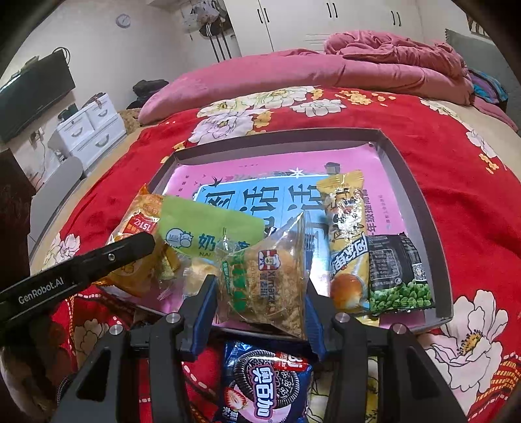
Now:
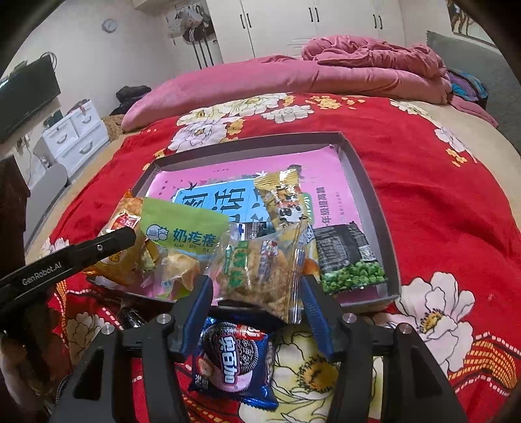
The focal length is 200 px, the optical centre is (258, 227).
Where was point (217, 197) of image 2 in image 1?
[246, 196]
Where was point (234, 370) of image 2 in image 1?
[270, 403]
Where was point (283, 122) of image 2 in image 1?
[314, 115]
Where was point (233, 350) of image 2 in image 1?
[269, 382]
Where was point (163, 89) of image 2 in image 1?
[181, 81]
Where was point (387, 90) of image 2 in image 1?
[414, 89]
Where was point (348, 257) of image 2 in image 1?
[401, 275]
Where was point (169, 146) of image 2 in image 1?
[190, 139]
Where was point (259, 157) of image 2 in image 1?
[291, 153]
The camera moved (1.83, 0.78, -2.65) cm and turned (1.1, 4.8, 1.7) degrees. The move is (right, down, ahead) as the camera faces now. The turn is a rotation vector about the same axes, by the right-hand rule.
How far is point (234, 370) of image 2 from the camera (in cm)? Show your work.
Match in image 1: (270, 403)
Lens distortion: too large to triangulate
Depth by eye: about 10.6 cm
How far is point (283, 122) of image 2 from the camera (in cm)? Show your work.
Match in image 1: (314, 115)
Lens distortion: too large to triangulate
Depth by eye: about 31.7 cm
